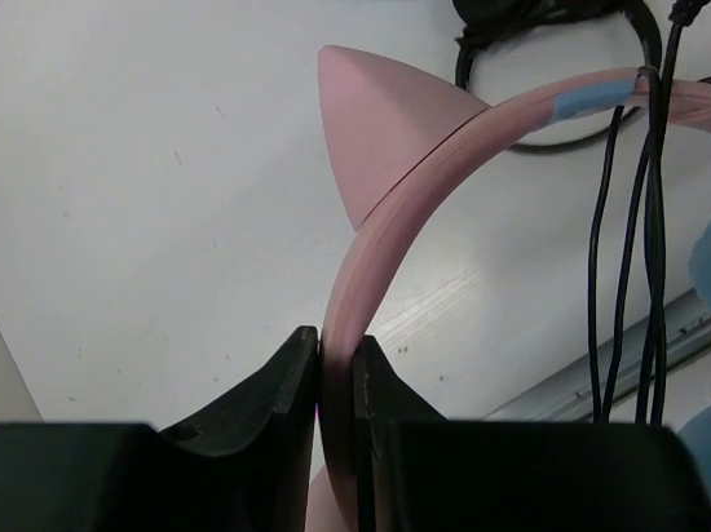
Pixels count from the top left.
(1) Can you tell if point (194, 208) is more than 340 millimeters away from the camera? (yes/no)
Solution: yes
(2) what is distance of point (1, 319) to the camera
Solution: 578 millimeters
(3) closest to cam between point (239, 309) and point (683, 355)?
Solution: point (683, 355)
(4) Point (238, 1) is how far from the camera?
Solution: 510 millimeters
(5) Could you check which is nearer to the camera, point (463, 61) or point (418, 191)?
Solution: point (418, 191)
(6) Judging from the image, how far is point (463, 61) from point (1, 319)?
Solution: 569 millimeters
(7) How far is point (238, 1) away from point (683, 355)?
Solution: 508 millimeters
